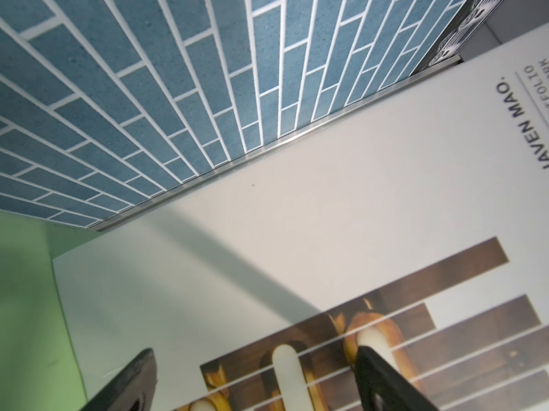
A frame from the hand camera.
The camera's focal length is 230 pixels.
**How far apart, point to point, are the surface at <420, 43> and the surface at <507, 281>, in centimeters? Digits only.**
51

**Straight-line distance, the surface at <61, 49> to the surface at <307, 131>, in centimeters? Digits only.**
43

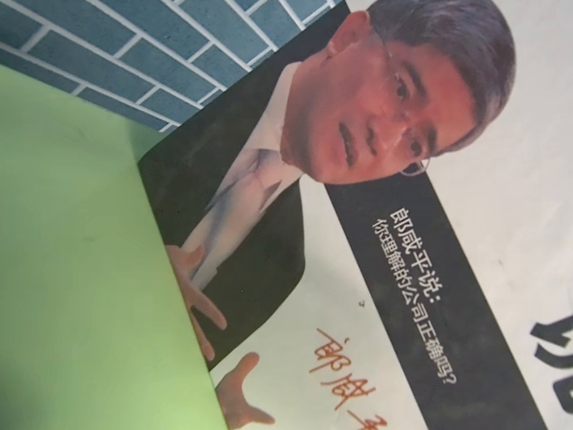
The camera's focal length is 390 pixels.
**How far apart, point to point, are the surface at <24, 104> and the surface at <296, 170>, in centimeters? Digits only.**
10

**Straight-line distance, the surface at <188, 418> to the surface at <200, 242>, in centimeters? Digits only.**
7

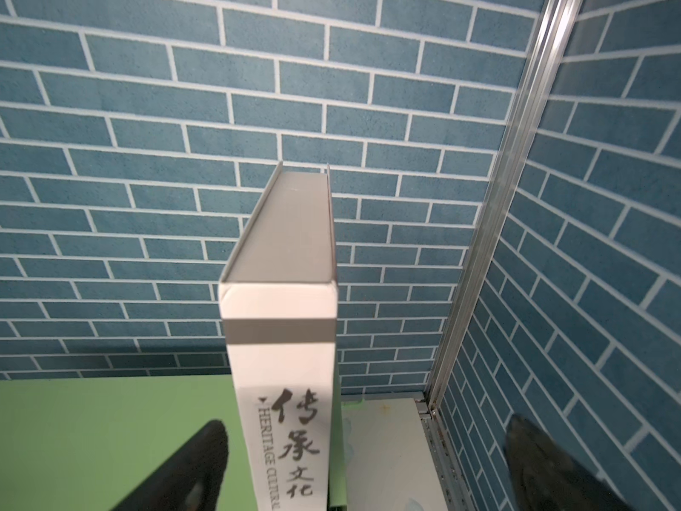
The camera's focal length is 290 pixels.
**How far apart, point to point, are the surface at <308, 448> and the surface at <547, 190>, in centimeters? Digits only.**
43

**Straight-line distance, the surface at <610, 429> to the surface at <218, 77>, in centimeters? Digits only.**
60

